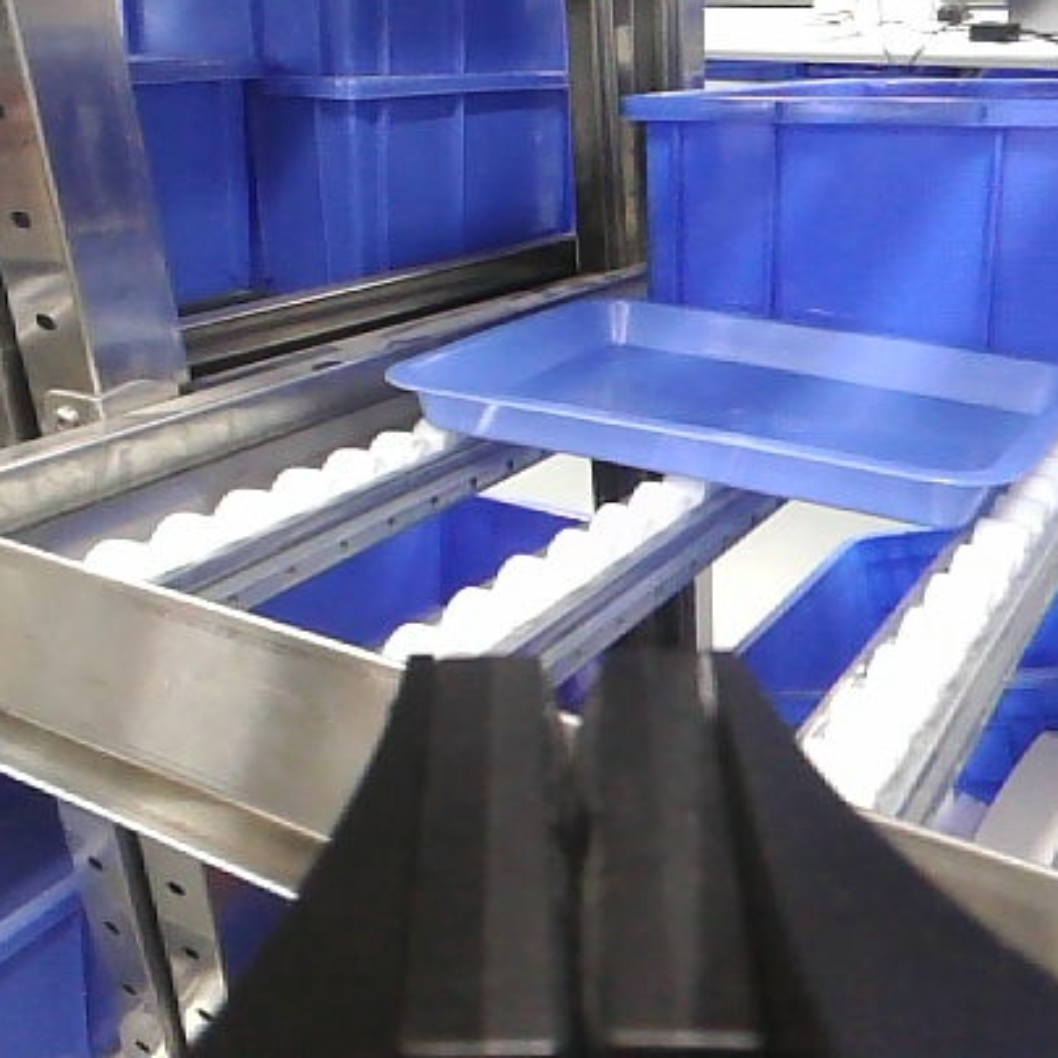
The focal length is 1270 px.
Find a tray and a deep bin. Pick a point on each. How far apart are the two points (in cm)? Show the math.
Tray: pixel (760, 407), depth ≈ 70.1 cm
Deep bin: pixel (930, 218), depth ≈ 75.4 cm
Gap across the image ≈ 15.5 cm
Depth gap = 75.4 - 70.1 = 5.3 cm
Straight-line distance = √(gap across the image² + depth gap²) = √(15.5² + 5.3²) = 16.4 cm
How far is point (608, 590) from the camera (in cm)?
52.3
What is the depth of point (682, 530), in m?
0.576
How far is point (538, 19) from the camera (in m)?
1.066
